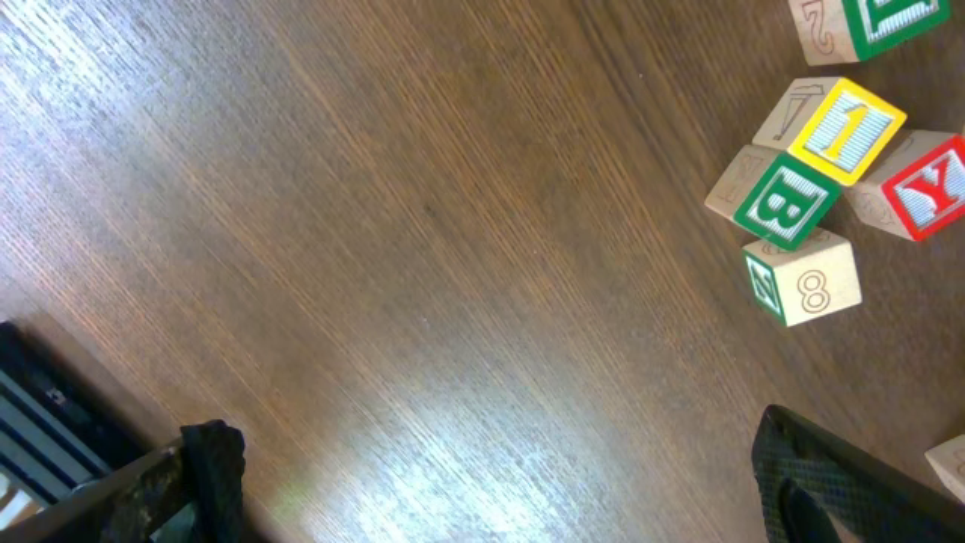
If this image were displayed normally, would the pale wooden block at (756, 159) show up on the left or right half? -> right
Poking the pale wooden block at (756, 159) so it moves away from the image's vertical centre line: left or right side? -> left
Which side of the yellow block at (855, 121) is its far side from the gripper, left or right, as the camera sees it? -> right
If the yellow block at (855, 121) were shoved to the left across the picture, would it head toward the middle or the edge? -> the middle
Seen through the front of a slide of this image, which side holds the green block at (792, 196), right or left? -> right
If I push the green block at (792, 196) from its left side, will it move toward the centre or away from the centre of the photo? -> away from the centre
